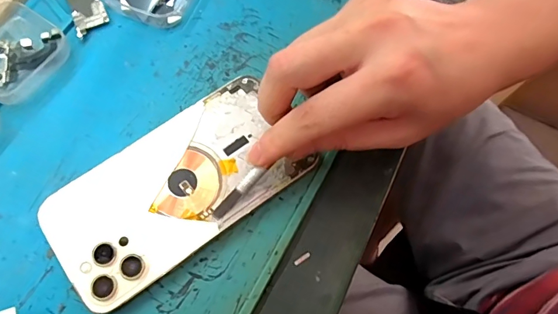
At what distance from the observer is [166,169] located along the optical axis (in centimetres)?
24.6

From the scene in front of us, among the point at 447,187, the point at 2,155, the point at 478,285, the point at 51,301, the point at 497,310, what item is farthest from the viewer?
the point at 447,187

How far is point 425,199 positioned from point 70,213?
18.31 inches

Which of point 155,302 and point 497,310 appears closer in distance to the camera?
point 155,302

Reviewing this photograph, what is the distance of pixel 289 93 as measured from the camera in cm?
21.3

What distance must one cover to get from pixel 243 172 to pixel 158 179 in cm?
5.1

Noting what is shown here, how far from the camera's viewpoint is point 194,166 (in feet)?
0.819

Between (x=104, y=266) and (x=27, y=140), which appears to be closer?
(x=104, y=266)

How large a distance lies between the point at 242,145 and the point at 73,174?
10.7 centimetres

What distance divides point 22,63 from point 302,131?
200 mm

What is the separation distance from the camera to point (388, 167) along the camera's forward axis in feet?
0.876

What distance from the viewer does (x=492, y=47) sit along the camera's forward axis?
0.735 ft

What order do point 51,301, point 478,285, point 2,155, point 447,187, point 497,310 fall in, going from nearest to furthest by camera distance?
point 51,301 → point 2,155 → point 497,310 → point 478,285 → point 447,187

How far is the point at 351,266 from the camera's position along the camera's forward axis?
244 mm

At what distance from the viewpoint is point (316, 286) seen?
240mm

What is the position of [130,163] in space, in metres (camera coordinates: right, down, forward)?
(-0.091, 0.004, 0.246)

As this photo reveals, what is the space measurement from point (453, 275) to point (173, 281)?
0.392 metres

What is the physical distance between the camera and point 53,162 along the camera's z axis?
0.252 meters

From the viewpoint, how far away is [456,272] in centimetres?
51.7

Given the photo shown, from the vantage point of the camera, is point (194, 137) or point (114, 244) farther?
point (194, 137)

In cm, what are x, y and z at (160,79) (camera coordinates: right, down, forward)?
(-8.2, -5.4, 28.0)

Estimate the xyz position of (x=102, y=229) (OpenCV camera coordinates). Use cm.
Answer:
(-10.1, 4.1, 22.8)

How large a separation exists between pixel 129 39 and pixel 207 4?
64mm
